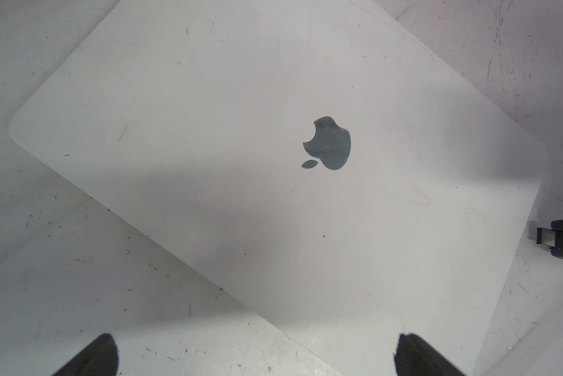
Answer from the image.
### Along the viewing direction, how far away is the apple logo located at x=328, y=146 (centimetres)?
Roughly 18 cm.

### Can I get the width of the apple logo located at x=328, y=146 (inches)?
Roughly 1 in.

